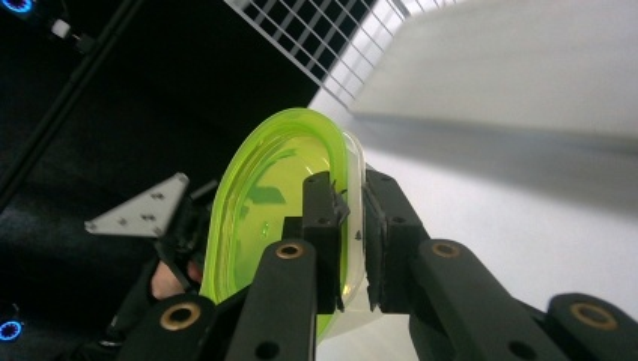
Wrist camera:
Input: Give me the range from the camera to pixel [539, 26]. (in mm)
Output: 259 millimeters.
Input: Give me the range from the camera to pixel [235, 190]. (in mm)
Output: 215 millimeters.
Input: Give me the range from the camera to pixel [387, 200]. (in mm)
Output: 92 millimeters.
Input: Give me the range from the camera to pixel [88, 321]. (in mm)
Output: 1122 millimeters.
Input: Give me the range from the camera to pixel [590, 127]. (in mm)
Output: 193 millimeters.
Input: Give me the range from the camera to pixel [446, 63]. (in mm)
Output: 320 millimeters.
